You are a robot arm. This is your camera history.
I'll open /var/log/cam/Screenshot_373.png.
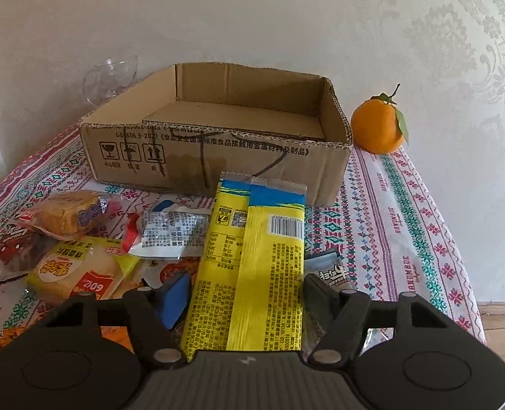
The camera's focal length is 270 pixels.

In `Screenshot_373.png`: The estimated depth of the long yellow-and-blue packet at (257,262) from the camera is 16 cm.
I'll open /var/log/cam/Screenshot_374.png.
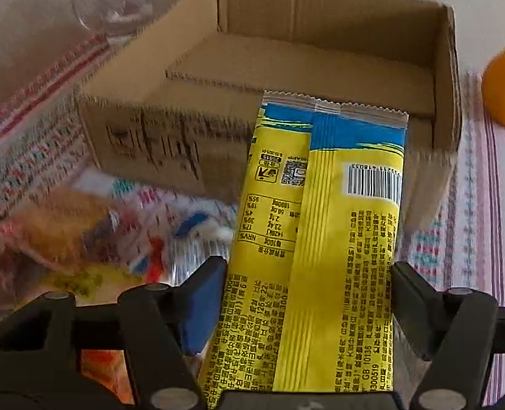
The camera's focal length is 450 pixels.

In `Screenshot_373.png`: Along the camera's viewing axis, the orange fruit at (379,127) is 33 cm out.
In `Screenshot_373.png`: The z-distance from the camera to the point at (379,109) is 33 cm.
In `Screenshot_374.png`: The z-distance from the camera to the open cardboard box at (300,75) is 41 cm.
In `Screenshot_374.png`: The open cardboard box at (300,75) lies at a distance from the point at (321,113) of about 26 cm.
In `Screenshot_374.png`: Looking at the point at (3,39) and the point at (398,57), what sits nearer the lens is the point at (398,57).
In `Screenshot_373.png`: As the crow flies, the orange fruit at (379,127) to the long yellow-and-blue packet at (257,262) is 28 cm.
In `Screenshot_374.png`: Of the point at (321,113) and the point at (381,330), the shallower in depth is the point at (381,330).
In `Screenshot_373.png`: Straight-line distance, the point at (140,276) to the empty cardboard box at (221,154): 11 cm.
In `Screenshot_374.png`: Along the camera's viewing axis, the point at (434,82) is 40 cm out.
